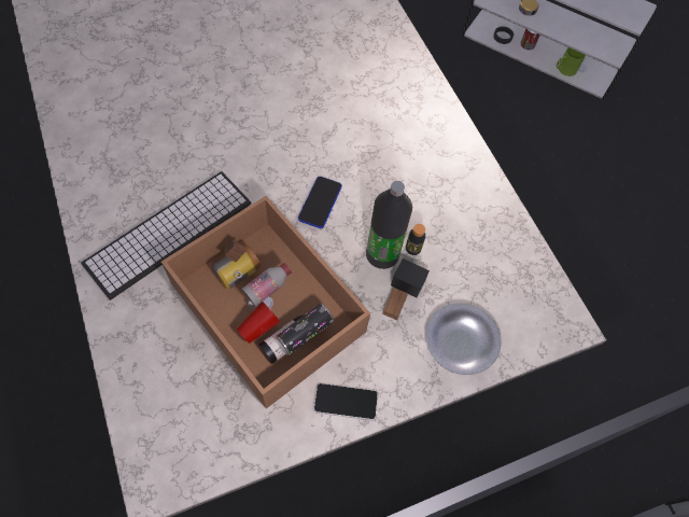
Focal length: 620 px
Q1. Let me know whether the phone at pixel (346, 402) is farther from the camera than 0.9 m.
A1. yep

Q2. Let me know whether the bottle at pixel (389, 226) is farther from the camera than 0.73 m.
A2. yep

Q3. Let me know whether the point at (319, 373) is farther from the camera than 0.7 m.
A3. yep

